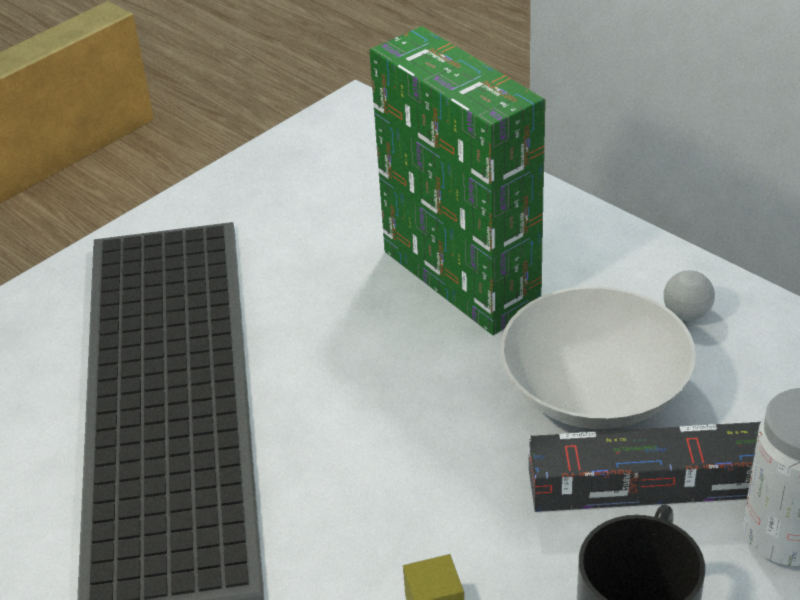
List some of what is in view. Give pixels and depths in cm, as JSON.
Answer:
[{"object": "bowl", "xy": [597, 356], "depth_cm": 115.2}, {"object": "box", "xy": [460, 175], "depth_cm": 111.1}]

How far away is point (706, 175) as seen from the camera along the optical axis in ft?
5.366

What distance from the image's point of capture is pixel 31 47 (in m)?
2.885

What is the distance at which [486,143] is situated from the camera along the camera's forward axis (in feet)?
3.477

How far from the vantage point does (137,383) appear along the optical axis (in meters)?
1.138

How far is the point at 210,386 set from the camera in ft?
3.709

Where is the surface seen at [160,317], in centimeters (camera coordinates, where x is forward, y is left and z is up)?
(119.8, 20.5, -1.5)

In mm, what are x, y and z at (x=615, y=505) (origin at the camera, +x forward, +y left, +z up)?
(1033, -159, -152)

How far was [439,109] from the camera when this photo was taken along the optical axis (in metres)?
1.092

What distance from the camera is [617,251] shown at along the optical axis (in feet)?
4.137

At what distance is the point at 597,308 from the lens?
115.8 centimetres

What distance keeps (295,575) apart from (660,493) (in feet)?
0.896

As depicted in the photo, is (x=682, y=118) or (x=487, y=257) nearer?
(x=487, y=257)

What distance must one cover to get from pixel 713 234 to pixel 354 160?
0.513 m

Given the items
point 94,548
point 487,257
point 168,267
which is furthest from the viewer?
point 168,267

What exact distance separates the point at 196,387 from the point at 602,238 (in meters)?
0.399

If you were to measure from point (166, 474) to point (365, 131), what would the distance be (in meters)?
0.495

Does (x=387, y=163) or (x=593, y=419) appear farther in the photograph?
(x=387, y=163)
